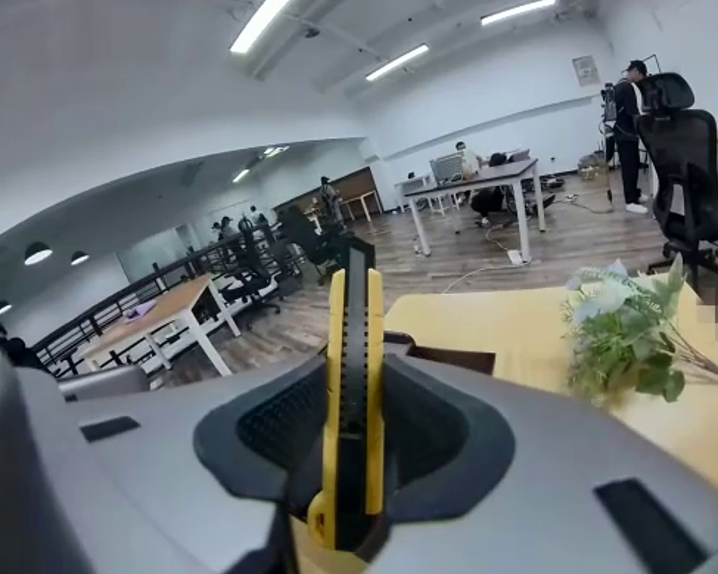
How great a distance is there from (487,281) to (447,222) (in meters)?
1.96

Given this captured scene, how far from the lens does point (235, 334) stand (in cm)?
227.8

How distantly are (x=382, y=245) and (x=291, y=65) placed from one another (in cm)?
342.5

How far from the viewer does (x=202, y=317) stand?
2.63m

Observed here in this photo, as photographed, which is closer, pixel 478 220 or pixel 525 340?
pixel 525 340

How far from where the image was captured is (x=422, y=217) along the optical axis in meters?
4.09

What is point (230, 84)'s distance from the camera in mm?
2190

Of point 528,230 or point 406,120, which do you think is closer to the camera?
point 528,230

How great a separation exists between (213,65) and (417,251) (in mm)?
3880

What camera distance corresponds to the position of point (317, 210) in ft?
17.29

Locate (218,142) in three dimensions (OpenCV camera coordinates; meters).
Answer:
(-1.894, -1.862, 2.284)

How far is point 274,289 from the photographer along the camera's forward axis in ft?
9.87

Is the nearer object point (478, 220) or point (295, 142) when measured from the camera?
point (478, 220)

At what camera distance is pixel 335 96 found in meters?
3.85

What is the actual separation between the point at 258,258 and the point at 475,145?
184.43 inches

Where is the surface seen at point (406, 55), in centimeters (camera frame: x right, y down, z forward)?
(77.1, -355.5, 232.6)

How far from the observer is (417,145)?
14.353ft

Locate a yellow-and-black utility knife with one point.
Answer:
(354,316)
